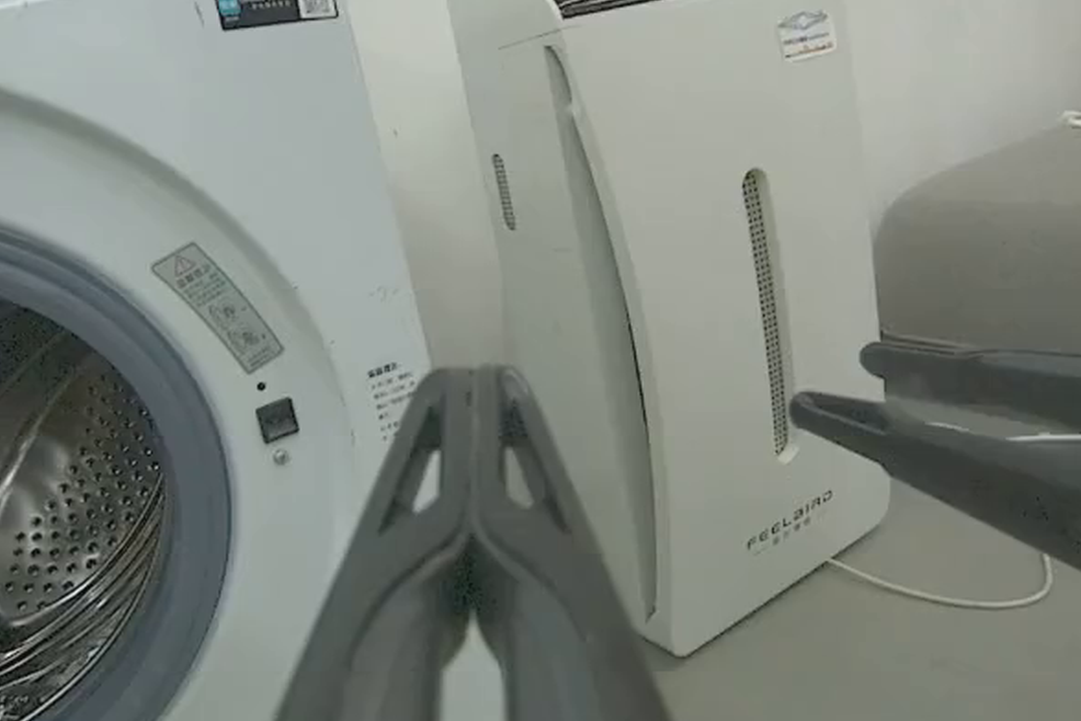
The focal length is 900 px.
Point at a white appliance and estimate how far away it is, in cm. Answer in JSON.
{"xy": [649, 34], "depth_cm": 79.9}
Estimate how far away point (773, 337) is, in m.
0.945
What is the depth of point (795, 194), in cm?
92.1
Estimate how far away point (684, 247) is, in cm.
85.3
